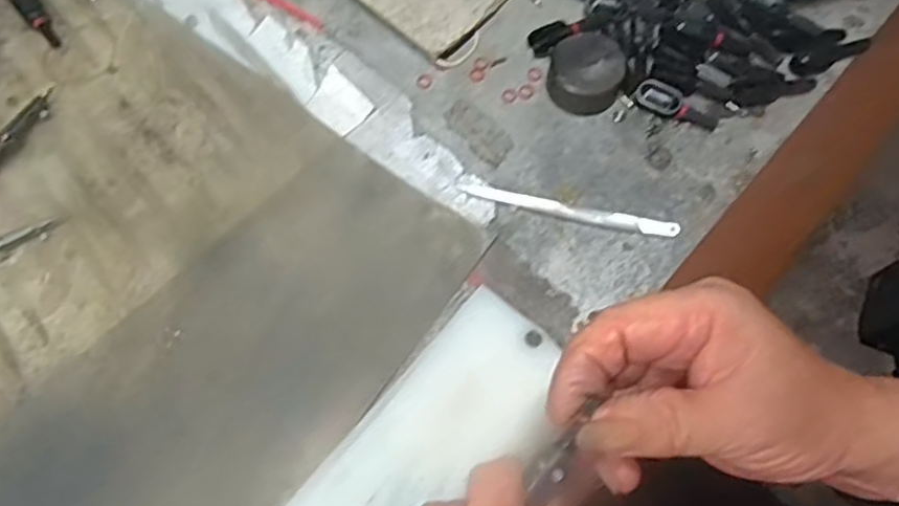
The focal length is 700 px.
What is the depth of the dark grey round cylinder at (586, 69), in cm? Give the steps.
Edge pixels: (586, 31), (586, 116)
Actual size: about 4.4 cm
Apparent size = 116 - 31 = 85 px
Distance = focal length * actual size / apparent size = 700 * 4.4 / 85 = 36.2 cm
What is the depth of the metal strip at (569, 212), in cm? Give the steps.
Edge pixels: (459, 188), (680, 234)
Actual size: about 11.2 cm
Apparent size = sqrt((680 - 459)^2 + (234 - 188)^2) = 226 px
Distance = focal length * actual size / apparent size = 700 * 11.2 / 226 = 34.7 cm
